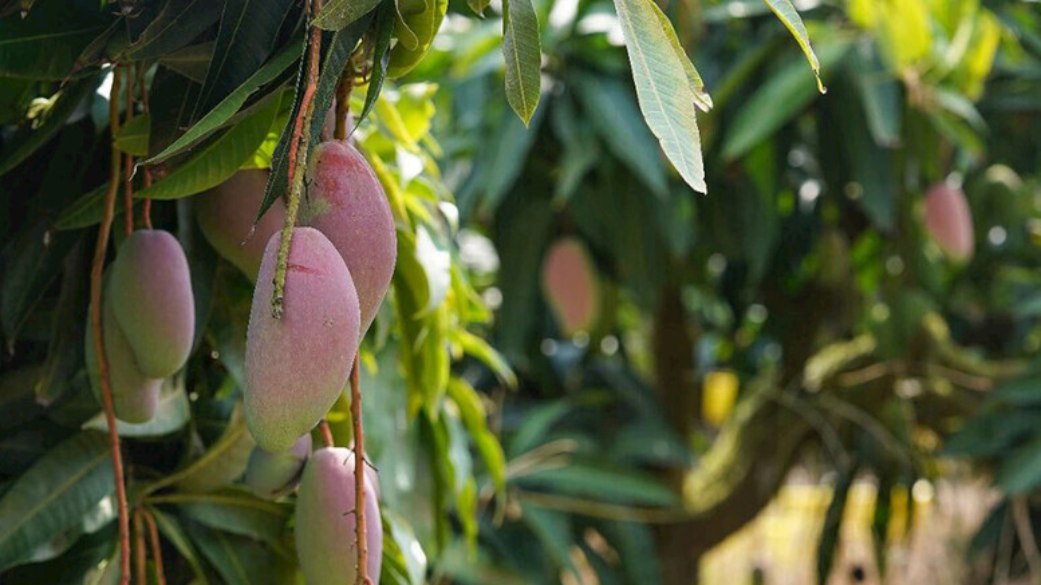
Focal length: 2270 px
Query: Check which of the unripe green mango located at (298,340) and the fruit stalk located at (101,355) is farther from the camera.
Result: fruit stalk
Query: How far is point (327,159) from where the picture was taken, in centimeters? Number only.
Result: 116.2
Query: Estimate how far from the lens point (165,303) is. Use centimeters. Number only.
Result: 127.4
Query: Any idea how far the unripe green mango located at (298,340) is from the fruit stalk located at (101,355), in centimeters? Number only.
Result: 26.5
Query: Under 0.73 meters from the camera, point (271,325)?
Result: no
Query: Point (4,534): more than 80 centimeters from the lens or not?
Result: yes
